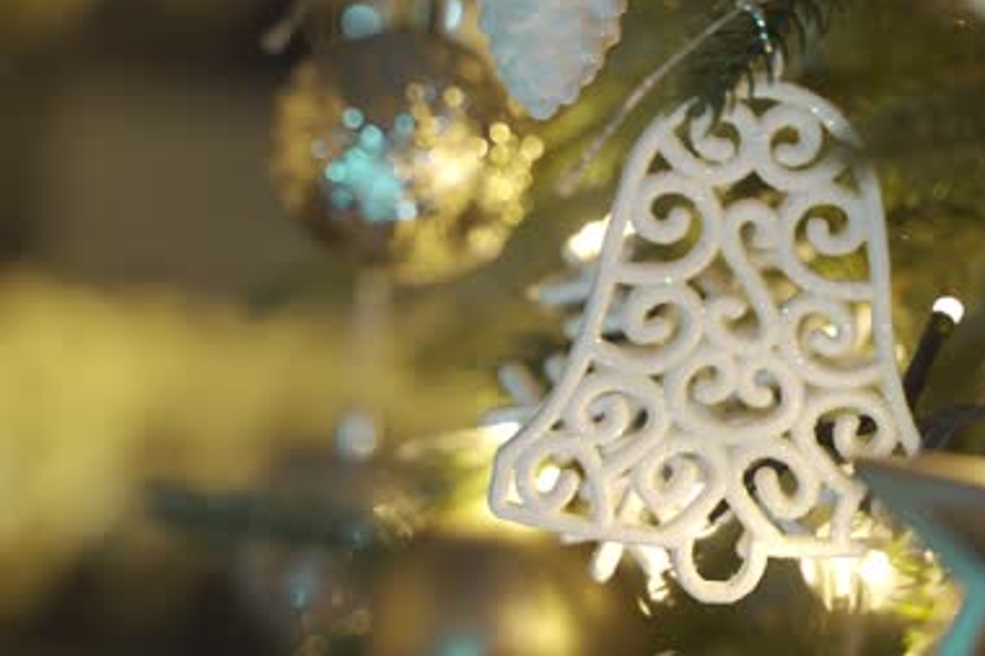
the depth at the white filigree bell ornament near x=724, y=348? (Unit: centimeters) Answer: The white filigree bell ornament near x=724, y=348 appears at a camera distance of 41.8 cm.
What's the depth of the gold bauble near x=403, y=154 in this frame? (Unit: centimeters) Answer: In camera coordinates, the gold bauble near x=403, y=154 has a depth of 58.3 cm.
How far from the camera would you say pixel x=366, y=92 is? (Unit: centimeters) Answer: Pixel x=366, y=92 sits 58.3 cm from the camera.
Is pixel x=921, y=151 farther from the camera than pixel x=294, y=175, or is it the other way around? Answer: For pixel x=921, y=151 versus pixel x=294, y=175, the deeper object is pixel x=294, y=175.
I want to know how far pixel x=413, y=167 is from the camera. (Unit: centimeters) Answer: Pixel x=413, y=167 lies at roughly 58.7 cm from the camera.
